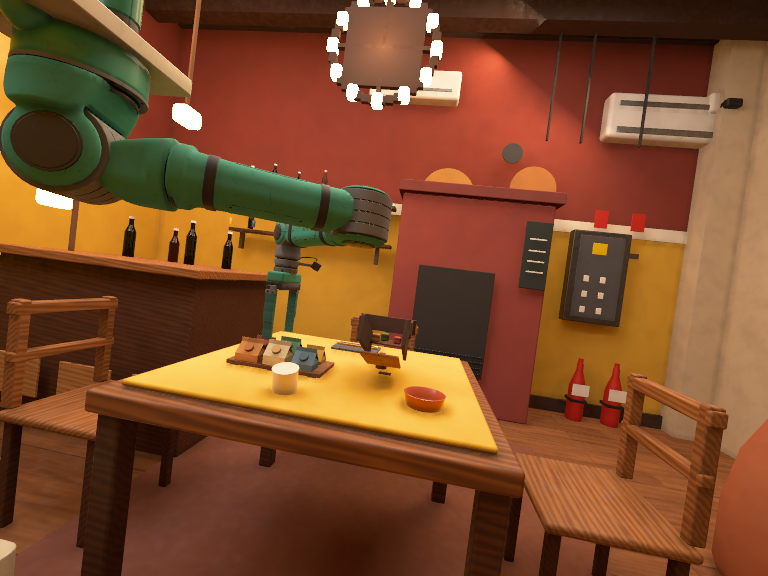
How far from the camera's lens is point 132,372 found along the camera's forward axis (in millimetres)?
1887

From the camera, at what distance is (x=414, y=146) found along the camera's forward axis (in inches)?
145.06

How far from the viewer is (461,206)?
10.058ft

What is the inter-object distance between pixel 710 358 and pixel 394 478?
126.34 inches

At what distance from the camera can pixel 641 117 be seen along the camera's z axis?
3.260m

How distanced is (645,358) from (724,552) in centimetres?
226.3

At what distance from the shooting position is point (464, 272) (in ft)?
9.849

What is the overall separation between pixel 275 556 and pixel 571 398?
9.789ft

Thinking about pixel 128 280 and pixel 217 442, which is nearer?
pixel 128 280

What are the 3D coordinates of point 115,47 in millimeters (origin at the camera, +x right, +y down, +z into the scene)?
(-364, -326, 460)

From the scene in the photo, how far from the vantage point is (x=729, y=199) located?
309.5 centimetres

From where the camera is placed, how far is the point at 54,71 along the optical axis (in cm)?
42.4

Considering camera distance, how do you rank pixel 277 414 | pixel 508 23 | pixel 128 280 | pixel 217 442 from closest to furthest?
1. pixel 277 414
2. pixel 128 280
3. pixel 217 442
4. pixel 508 23

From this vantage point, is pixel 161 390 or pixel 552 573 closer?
pixel 161 390

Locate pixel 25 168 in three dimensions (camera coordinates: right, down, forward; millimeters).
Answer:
(-461, -154, 436)

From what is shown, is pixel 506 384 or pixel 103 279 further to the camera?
pixel 506 384

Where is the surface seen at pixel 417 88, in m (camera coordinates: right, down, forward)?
(0.238, -1.416, 2.409)

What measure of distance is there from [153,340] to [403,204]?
7.211 feet

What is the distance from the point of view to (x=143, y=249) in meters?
3.914

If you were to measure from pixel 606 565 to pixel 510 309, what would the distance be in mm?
1900

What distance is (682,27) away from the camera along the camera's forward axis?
2.924 m

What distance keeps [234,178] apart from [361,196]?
0.202 metres

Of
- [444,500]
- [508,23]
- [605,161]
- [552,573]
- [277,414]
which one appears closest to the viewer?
[277,414]
